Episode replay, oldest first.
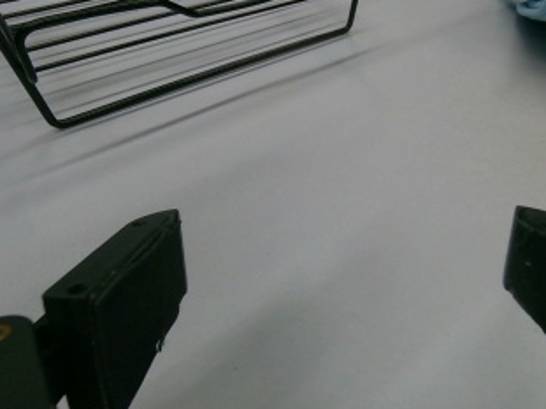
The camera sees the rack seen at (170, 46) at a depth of 10.0 inches.
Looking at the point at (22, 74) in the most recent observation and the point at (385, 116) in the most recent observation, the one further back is the point at (385, 116) in the most recent observation.
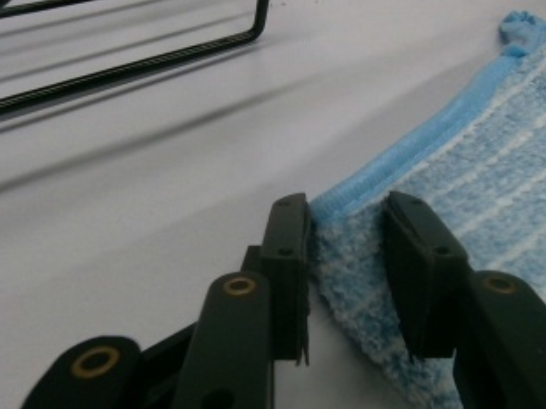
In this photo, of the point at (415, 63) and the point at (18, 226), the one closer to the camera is the point at (18, 226).
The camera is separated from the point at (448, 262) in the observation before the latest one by 6.2 inches.
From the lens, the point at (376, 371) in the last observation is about 3.9 inches away.
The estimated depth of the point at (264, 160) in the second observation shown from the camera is 5.1 inches.
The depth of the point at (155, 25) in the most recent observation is 5.8 inches.
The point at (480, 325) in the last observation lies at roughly 2.3 inches from the camera.
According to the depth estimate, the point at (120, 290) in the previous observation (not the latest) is 2.6 inches from the camera.
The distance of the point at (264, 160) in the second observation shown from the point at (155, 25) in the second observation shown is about 2.8 inches.
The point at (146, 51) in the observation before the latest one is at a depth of 9.8 inches.
